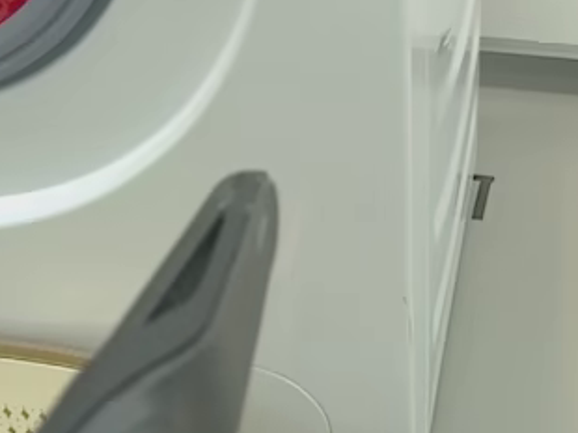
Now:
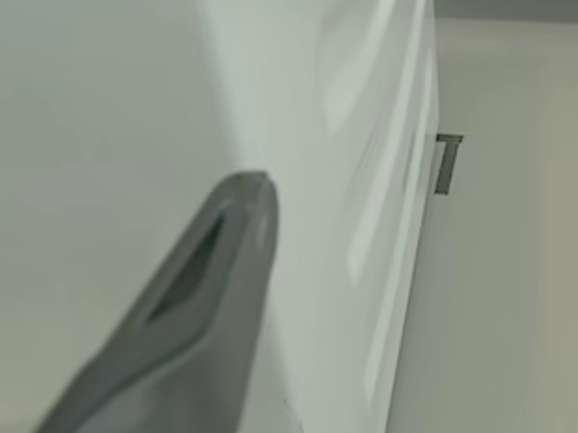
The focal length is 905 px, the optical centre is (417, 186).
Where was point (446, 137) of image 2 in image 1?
[481, 177]
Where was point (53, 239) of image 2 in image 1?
[271, 170]
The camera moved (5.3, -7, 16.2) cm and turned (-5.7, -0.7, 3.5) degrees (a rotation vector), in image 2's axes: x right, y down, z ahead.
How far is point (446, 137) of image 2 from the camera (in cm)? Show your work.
In image 1: (481, 177)
Lens distortion: small
Without the rotation = (481, 177) rotated by (5.7, 0.7, -3.5) degrees = (489, 82)
Parallax in y = 82 - 137 = -55 px
Pixels from centre = 82 - 186 = -104 px
Depth = (focal length * move down - pixels from centre * move ahead) / parallax = (905 * (-7) - (-104) * 16.2) / (-55) = (-6335 - (-1684.8)) / (-55) = -4650.2 / (-55) = 84.5 cm
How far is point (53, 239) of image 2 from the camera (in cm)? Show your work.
In image 1: (271, 170)
Lens distortion: small
Without the rotation = (271, 170) rotated by (5.7, 0.7, -3.5) degrees = (278, 88)
Parallax in x = 278 - 53 = 225 px
Pixels from centre = 278 - 417 = -139 px
Depth = (focal length * move right - pixels from centre * move ahead) / parallax = (905 * 5.3 - (-139) * 16.2) / 225 = (4796.5 - (-2251.8)) / 225 = 7048.3 / 225 = 31.3 cm
